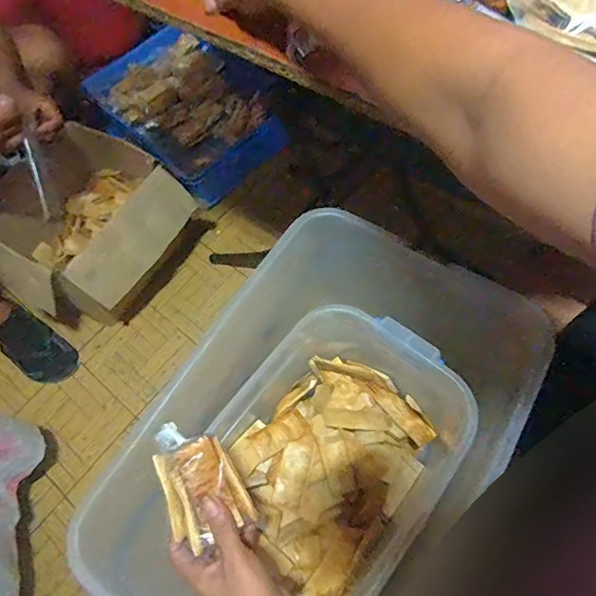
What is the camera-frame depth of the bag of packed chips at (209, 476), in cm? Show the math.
Edge pixels: (156, 434), (213, 544)
Real size parallel to the image plane: about 11.8 cm
Apparent size = sqrt((213 - 156)^2 + (544 - 434)^2) = 124 px
Focal length: about 470 px
Depth = focal length * real size / apparent size = 470 * 11.8 / 124 = 44.7 cm
